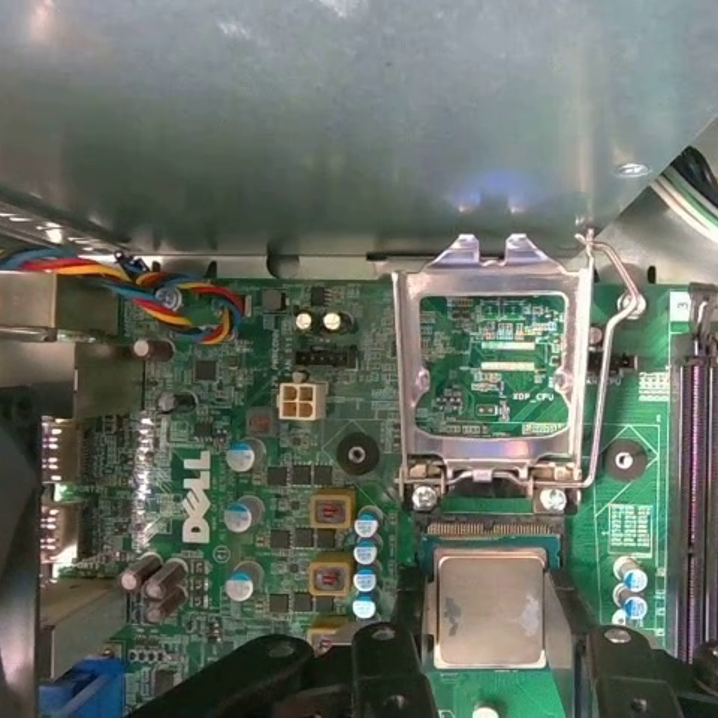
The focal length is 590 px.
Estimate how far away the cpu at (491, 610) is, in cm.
16.3
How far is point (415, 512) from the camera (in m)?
0.164
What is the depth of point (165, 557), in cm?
16.8
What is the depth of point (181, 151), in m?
0.095
